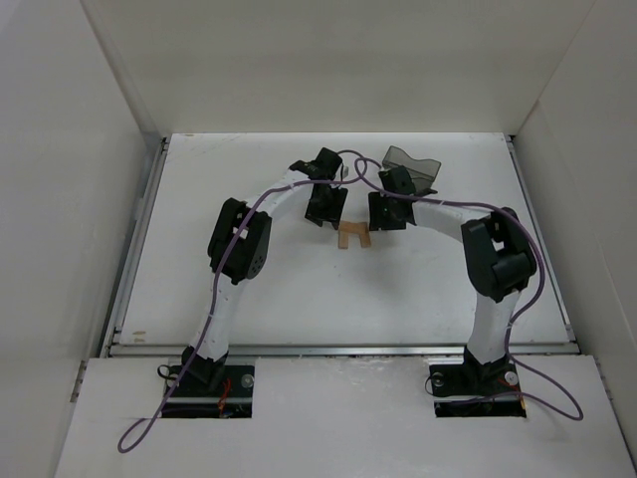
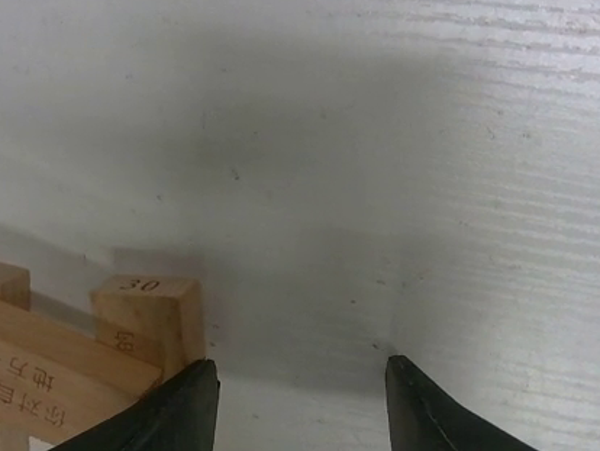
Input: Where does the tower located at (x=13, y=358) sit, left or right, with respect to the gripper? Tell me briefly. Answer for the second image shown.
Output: Left, judging by the image.
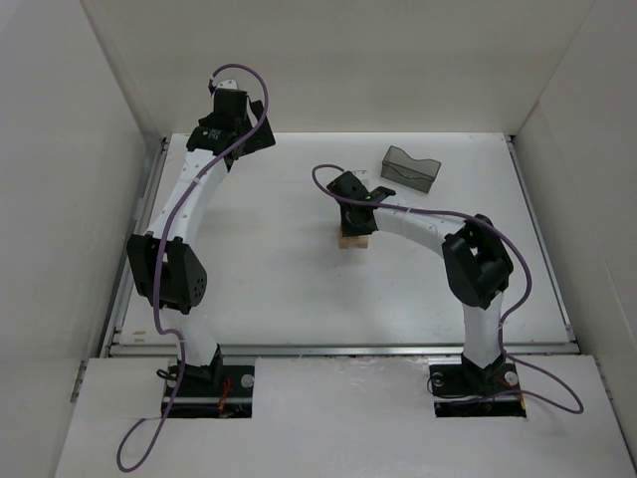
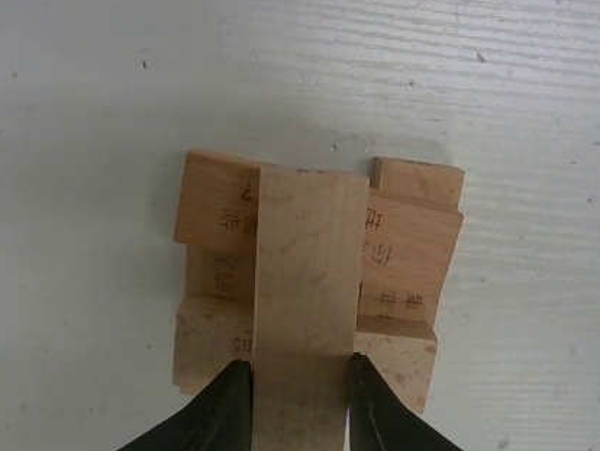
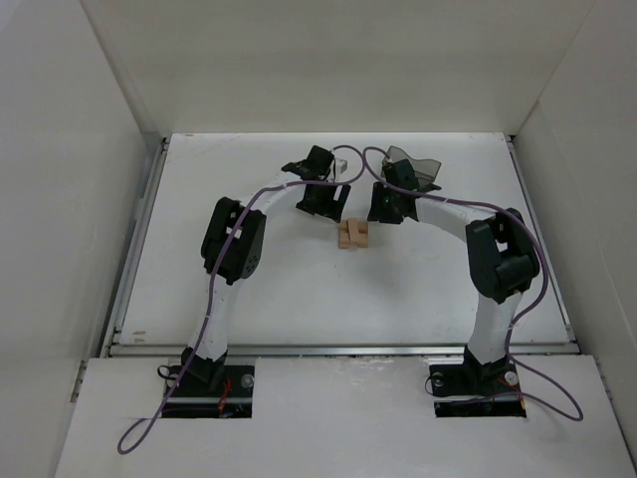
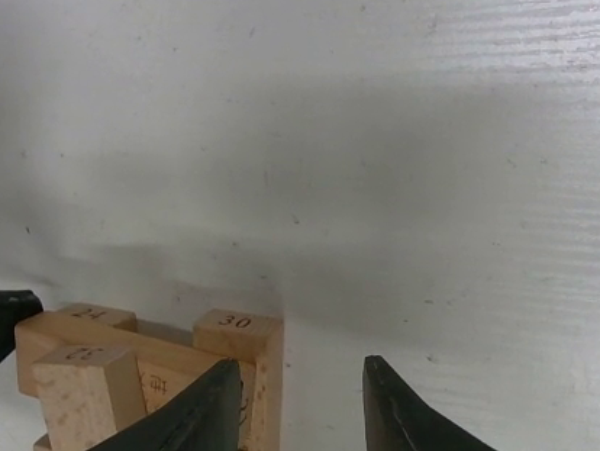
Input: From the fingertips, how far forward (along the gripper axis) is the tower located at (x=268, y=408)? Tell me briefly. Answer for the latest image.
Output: Looks like 6 mm.
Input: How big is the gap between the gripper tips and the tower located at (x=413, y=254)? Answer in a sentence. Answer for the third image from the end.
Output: It's 43 mm.
